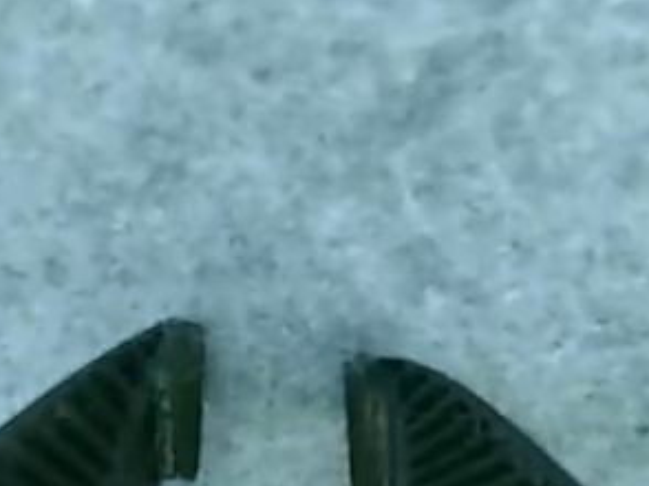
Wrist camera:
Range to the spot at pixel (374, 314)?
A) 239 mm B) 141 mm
B

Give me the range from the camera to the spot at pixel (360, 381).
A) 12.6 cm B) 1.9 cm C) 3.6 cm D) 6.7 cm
A

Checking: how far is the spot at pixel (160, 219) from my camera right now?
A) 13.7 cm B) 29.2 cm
A

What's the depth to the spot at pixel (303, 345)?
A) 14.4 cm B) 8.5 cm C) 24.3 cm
A

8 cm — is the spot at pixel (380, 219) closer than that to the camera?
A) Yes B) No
B

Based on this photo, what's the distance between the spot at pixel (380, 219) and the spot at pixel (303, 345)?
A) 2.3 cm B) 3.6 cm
A

